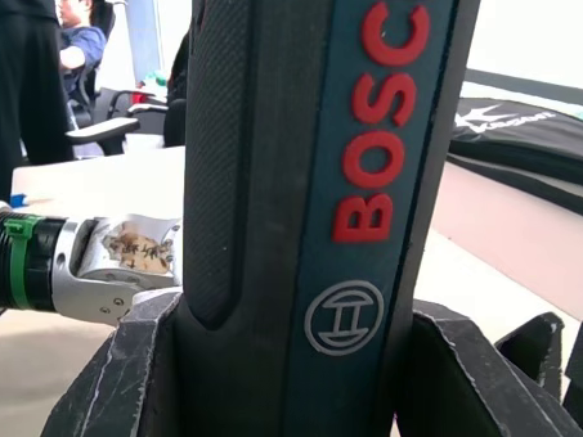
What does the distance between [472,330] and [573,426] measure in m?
0.018

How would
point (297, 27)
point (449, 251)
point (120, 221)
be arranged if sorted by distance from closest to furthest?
point (297, 27) → point (120, 221) → point (449, 251)

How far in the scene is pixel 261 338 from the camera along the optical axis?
6.6cm

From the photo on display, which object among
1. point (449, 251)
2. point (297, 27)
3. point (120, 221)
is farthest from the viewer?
point (449, 251)

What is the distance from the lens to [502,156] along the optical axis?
0.654m

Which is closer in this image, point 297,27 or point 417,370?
point 297,27

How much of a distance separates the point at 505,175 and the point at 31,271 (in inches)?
20.71

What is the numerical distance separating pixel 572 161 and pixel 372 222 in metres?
0.614

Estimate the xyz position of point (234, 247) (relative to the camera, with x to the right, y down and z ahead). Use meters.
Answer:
(-0.007, 0.004, 0.064)

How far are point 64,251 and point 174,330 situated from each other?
0.211m

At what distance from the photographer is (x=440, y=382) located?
71 mm

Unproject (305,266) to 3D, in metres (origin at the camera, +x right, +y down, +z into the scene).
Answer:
(0.002, 0.006, 0.062)

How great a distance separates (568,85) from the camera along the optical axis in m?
0.917

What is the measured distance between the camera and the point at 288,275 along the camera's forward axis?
0.205 ft

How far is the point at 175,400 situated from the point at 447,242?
0.429 m

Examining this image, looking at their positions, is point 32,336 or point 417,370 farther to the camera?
point 32,336

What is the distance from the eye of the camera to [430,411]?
2.91 inches

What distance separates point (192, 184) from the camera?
0.068 metres

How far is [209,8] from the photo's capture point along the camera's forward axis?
0.202ft

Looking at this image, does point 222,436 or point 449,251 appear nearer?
point 222,436

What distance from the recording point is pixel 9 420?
26.9cm

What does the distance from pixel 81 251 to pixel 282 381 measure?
0.765 ft

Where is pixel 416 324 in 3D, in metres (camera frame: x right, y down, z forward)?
(0.020, 0.017, 0.080)
